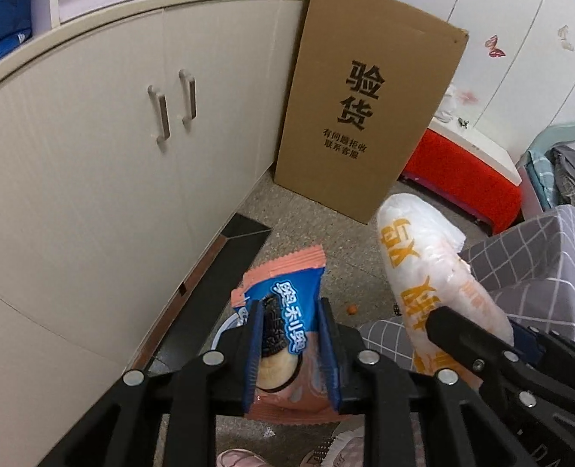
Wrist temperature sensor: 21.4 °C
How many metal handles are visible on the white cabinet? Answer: Two handles.
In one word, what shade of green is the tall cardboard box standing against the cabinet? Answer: Brown
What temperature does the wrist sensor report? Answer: The wrist sensor reports a temperature of 21.4 °C.
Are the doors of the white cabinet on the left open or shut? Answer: They are shut.
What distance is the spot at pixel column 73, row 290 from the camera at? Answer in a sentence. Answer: The camera is 0.305m from the spot at pixel column 73, row 290.
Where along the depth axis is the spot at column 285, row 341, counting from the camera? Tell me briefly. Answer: Approximately 0.106m.
